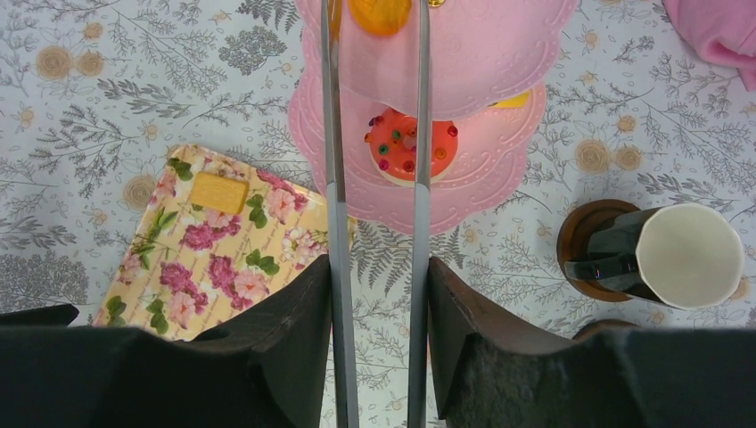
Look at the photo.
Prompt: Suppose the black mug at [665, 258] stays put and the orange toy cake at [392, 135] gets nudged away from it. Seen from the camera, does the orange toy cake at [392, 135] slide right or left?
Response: left

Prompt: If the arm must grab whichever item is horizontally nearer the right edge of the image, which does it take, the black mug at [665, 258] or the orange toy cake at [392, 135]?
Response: the black mug

